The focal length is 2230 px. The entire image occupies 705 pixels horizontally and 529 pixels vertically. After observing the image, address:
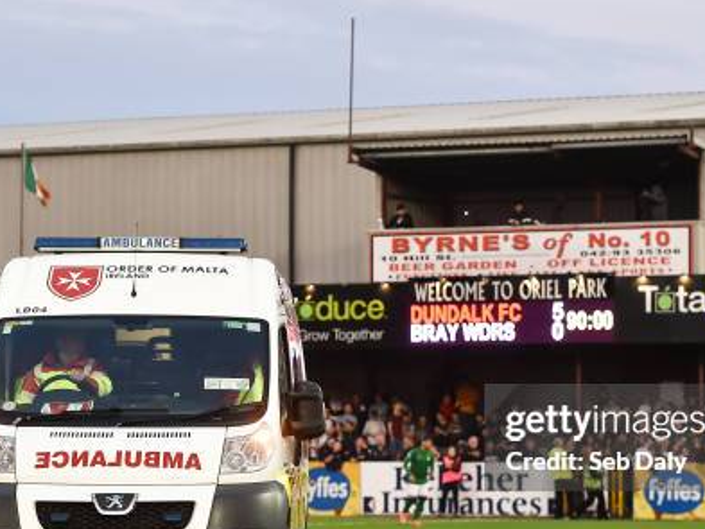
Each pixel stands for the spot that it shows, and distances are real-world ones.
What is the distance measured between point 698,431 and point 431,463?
5177 millimetres

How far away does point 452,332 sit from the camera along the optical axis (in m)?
42.6

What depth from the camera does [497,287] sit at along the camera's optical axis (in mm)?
42213

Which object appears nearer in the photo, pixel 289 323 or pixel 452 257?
pixel 289 323

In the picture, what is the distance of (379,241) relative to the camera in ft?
147

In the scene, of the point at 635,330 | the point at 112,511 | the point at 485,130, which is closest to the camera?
the point at 112,511

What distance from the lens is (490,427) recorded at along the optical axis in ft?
142

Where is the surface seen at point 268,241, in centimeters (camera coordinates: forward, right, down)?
(5102, -192, -53)

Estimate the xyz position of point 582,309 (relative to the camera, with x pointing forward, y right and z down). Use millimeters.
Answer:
(42026, 4330, 845)

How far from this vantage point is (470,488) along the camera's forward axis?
135ft

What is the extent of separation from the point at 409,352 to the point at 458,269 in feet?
13.2

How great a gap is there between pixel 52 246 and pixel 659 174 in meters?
32.0

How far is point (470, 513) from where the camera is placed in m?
41.1

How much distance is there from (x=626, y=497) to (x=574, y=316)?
3851 millimetres

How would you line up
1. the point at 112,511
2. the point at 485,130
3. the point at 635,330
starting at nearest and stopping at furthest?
1. the point at 112,511
2. the point at 635,330
3. the point at 485,130

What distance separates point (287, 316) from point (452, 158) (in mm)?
28599

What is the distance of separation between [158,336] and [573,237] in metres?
28.9

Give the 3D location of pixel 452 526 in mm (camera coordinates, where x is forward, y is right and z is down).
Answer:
(37499, 1691, 4410)

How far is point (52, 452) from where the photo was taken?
14777 millimetres

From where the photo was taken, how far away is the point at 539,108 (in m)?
55.5

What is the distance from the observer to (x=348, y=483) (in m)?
41.8

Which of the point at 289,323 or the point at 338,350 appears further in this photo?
the point at 338,350

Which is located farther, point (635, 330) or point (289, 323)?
point (635, 330)
